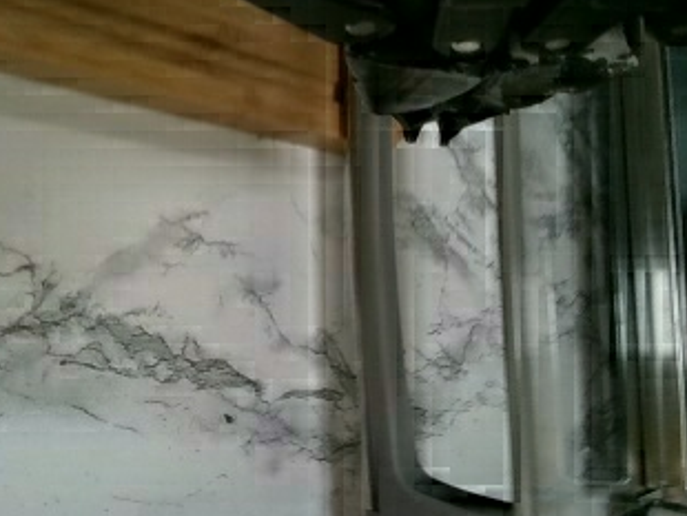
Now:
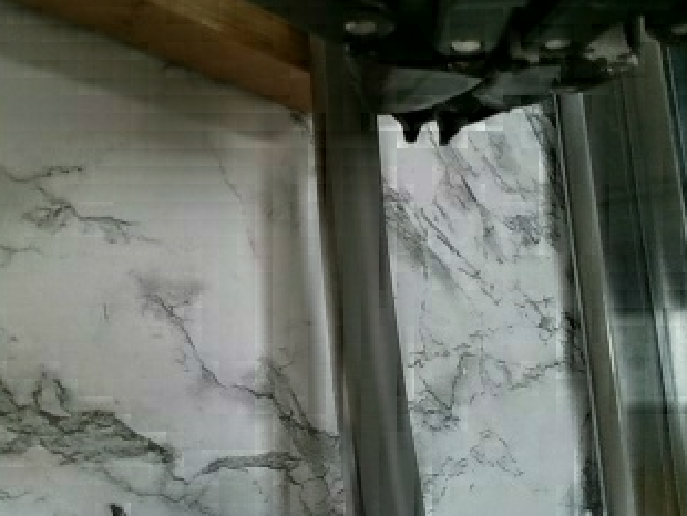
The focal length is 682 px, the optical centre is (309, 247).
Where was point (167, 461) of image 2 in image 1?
[257, 391]
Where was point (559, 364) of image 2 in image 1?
[570, 332]
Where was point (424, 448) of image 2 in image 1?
[437, 392]
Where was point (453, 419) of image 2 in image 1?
[462, 372]
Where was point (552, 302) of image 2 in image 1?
[568, 283]
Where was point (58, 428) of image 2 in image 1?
[195, 368]
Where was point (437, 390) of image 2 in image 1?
[451, 351]
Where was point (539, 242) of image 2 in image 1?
[561, 235]
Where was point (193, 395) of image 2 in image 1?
[274, 351]
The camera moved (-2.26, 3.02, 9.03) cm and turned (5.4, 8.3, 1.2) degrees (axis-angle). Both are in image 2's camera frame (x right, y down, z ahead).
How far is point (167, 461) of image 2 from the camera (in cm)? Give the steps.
In image 1: (257, 391)
Lens distortion: small
With the camera's turn undone = (257, 391) rotated by (-5.4, -8.3, -1.2) degrees = (157, 466)
Disparity in x = 157 − 167 = -10 px
Pixels from centre = 157 − 309 = -152 px
Depth = (focal length × move right − pixels from centre × move ahead) ÷ disparity = (682 × (-2.26) − (-152) × 9.03) ÷ (-10) = (-1541.32 − (-1372.56)) ÷ (-10) = -168.76 ÷ (-10) = 16.9 cm
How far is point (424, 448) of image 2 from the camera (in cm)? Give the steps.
In image 1: (437, 392)
Lens distortion: small
With the camera's turn undone = (437, 392) rotated by (-5.4, -8.3, -1.2) degrees = (342, 456)
Disparity in x = 342 − 424 = -82 px
Pixels from centre = 342 − 309 = 33 px
Depth = (focal length × move right − pixels from centre × move ahead) ÷ disparity = (682 × (-2.26) − 33 × 9.03) ÷ (-82) = (-1541.32 − 297.99) ÷ (-82) = -1839.31 ÷ (-82) = 22.4 cm
